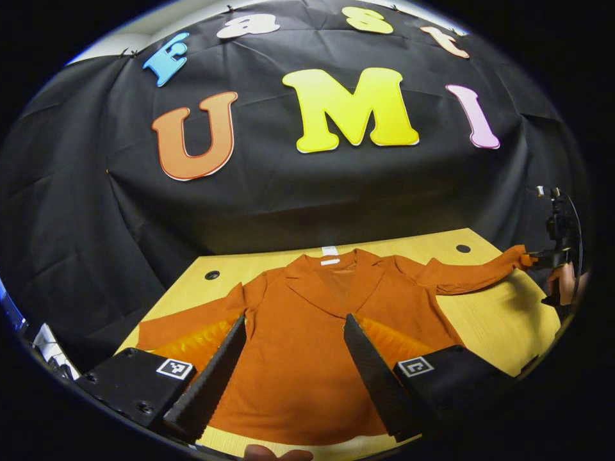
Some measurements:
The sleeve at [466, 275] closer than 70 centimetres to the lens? Yes
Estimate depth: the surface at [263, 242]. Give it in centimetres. 67.9 centimetres
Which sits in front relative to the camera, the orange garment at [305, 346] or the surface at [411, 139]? The orange garment at [305, 346]
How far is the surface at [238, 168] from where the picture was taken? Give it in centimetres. 53.7 centimetres
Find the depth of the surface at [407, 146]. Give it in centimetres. 48.1 centimetres
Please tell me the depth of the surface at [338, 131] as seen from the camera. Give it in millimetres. 484 millimetres
